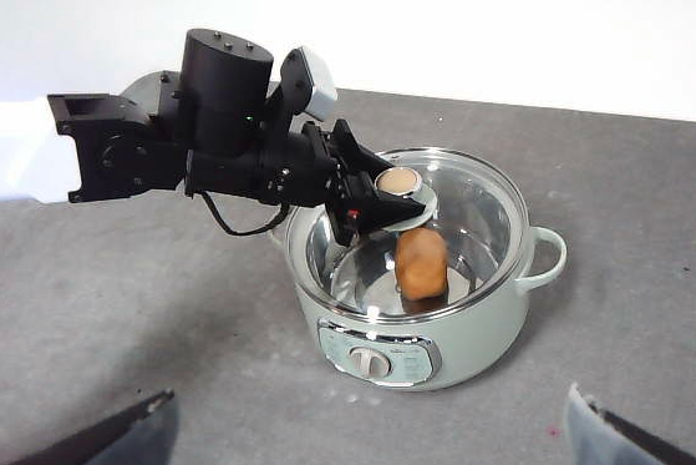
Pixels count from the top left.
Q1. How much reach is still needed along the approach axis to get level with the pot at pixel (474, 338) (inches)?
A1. 13.8 inches

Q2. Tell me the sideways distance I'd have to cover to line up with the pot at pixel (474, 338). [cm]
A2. Right: 8.5 centimetres

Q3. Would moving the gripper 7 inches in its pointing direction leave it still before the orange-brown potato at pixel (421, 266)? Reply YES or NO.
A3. YES

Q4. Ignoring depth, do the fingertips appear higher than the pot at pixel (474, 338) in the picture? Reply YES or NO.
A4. NO

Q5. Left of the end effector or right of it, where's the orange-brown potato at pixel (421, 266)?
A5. Right

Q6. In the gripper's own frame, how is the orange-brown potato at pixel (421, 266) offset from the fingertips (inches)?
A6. Right: 1.5 inches, then down: 4.0 inches, then forward: 16.6 inches

